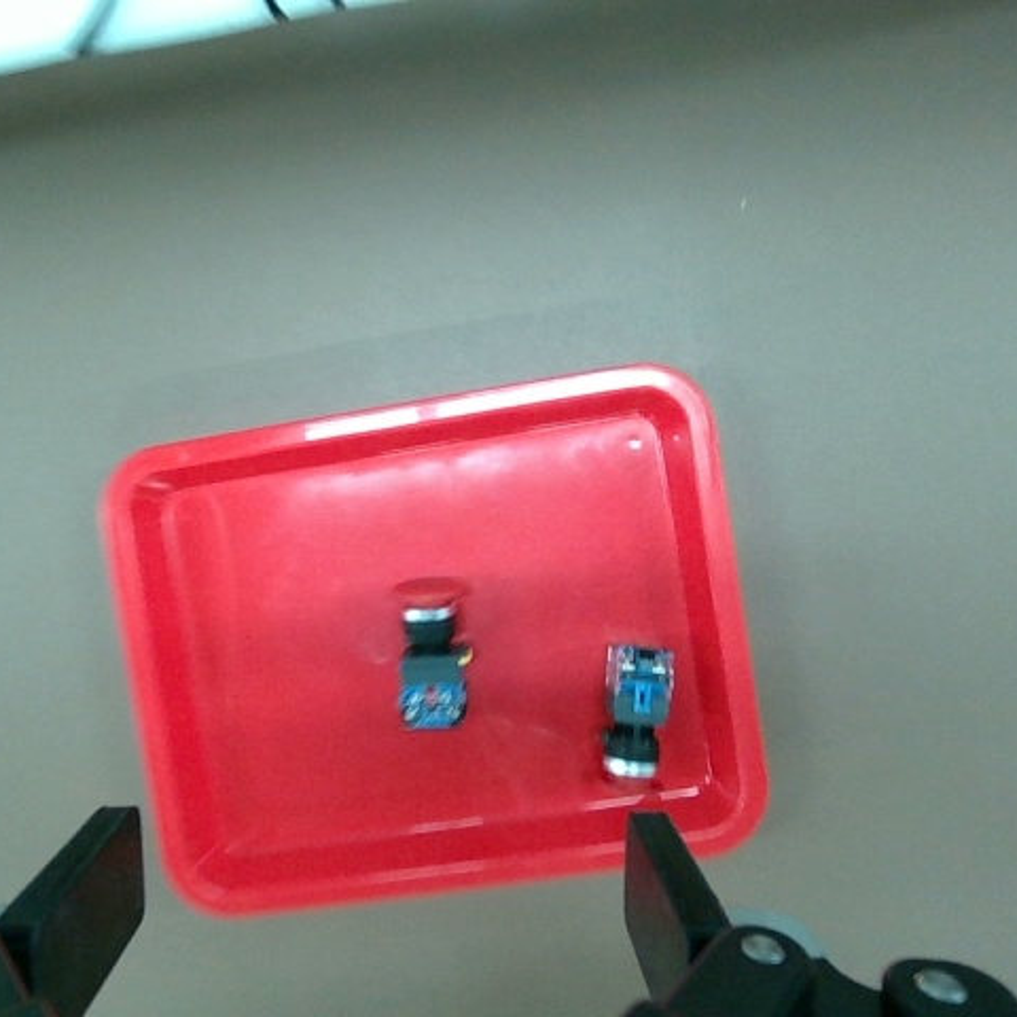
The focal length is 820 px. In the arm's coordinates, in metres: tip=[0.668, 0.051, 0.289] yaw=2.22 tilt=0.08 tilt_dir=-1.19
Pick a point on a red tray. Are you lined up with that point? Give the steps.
Red tray: at (566, 496)
Spot straight below the gripper: (464, 591)
Offset right in the image ≈ 0.058 m
Offset up in the image ≈ 0.052 m
Image right, in the arm's axes = (cos(yaw), sin(yaw)) = (cos(2.22), sin(2.22)) = (-0.605, 0.797)
Image up, in the arm's axes = (-sin(yaw), cos(yaw)) = (-0.797, -0.605)
Move = offset right × image right + offset up × image up = 0.058 × (-0.605, 0.797) + 0.052 × (-0.797, -0.605) = (-0.077, 0.015) m
Target = tip + move = (0.668, 0.051) + (-0.077, 0.015) = (0.591, 0.066) m
Length of the move = √((-0.077)² + 0.015²) = 0.078 m
Lined up (within 0.02 m)? 0.078 ≥ 0.02, so no
